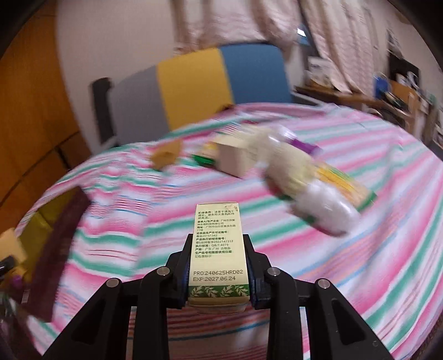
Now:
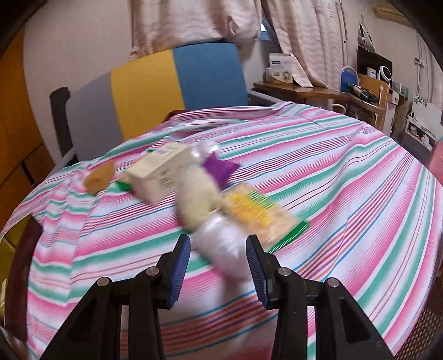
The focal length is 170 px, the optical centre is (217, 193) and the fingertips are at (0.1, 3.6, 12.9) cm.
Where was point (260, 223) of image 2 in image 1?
[345, 190]
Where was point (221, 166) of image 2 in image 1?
[304, 146]
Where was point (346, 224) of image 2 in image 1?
[399, 199]
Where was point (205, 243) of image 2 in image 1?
[309, 203]
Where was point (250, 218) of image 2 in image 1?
[337, 187]
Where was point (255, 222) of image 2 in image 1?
[342, 189]
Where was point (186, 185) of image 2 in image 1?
[287, 154]
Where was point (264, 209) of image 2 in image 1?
[345, 181]
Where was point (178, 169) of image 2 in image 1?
[261, 147]
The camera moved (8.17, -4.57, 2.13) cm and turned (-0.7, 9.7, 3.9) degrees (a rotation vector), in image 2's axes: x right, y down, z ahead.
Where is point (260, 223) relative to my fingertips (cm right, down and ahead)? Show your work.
Same point in image 1: (345, 190)
Lens distortion: too large to triangulate
Estimated depth: about 16.5 cm
Right of the camera: about 4.3 cm
Down from the camera: about 3.0 cm
Offset = (right, down, depth) - fingertips = (4.3, 3.0, 16.5) - (0.1, 3.6, 12.9) = (4.2, -0.6, 3.6) cm
Would the fingertips close on that exact spot? no
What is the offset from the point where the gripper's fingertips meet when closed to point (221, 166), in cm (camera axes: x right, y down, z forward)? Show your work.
Same point in image 1: (304, 146)
Lens distortion: too large to triangulate
Estimated depth: about 23.2 cm
Right of the camera = (x - centre x) * depth / focal length = (221 - 217) * 23.2 / 170 = 0.5 cm
Down from the camera = (y - centre y) * depth / focal length = (166 - 193) * 23.2 / 170 = -3.7 cm
Offset = (right, down, depth) - fingertips = (0.5, -3.7, 23.2) - (0.1, 3.6, 12.9) = (0.4, -7.3, 10.3) cm
Would the fingertips close on that exact spot? no
